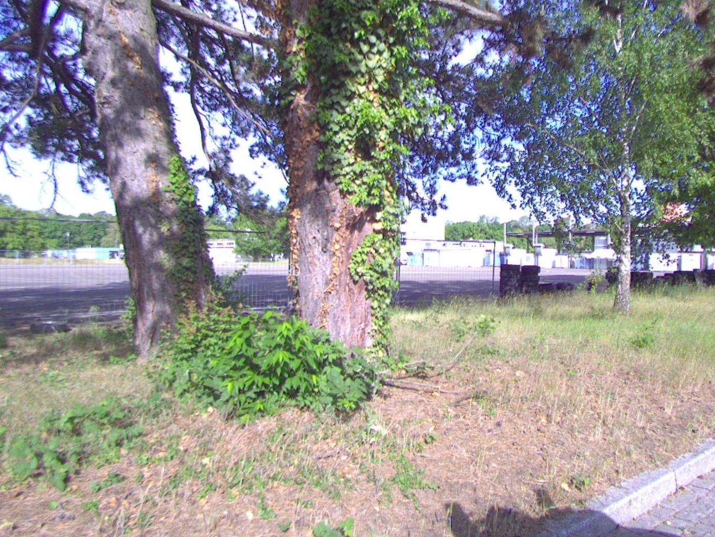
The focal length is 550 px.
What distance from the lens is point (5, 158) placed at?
989 centimetres

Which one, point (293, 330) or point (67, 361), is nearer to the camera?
point (293, 330)

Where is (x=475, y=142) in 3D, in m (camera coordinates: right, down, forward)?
(2.35, -2.40, 10.76)

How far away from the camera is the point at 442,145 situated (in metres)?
12.9

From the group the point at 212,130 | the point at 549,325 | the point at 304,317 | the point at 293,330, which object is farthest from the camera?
the point at 212,130

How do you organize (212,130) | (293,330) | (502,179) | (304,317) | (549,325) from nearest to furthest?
(293,330)
(304,317)
(549,325)
(212,130)
(502,179)

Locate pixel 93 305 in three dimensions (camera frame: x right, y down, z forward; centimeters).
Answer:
(-395, 53, 859)

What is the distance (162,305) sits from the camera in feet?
19.0

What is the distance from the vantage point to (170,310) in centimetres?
579

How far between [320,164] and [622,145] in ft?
33.5

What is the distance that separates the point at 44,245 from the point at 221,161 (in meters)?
3.69

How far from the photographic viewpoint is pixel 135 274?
19.2ft

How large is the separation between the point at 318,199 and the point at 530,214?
34.2 feet

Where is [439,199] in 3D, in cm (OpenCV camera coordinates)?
(198, -159, 1315)

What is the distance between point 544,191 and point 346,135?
9.95 meters

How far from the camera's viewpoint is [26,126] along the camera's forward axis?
13.2m

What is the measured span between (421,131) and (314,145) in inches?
36.3

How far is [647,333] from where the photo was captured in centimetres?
751

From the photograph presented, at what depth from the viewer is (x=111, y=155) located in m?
5.92

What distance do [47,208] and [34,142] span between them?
49.8 inches

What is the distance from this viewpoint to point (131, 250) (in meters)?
5.82

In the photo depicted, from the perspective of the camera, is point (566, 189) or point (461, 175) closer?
point (461, 175)

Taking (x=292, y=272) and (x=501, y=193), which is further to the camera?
(x=501, y=193)
